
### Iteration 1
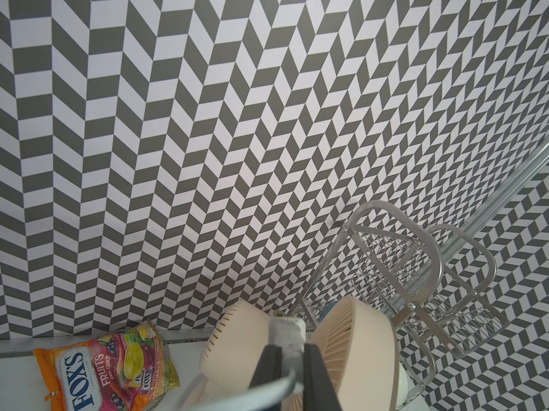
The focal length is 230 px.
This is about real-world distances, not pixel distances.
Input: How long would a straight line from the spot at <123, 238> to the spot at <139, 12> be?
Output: 0.247 meters

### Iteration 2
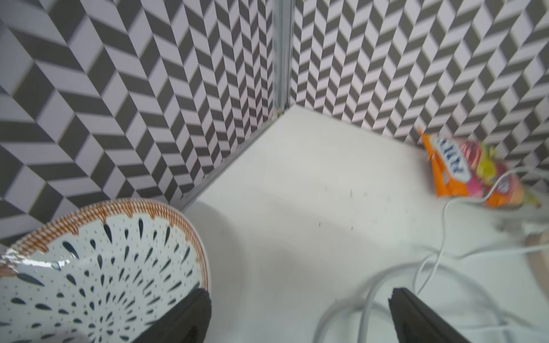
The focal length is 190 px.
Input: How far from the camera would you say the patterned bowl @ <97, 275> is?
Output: 0.192 meters
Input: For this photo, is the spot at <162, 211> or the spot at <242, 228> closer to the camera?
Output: The spot at <162, 211>
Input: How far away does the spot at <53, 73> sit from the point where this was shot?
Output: 0.163 meters
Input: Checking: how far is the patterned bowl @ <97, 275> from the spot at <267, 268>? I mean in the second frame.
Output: 0.172 meters
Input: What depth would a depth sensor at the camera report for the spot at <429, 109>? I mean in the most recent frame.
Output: 0.363 meters
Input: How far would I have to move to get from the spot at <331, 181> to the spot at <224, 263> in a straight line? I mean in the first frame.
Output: 0.234 meters
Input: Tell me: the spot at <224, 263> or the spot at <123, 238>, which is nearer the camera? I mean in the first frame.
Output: The spot at <123, 238>
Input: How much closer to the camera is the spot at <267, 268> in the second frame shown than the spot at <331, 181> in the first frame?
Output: 0.166 meters
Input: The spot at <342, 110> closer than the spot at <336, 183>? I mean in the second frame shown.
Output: No
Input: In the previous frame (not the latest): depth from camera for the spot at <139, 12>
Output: 0.193 meters
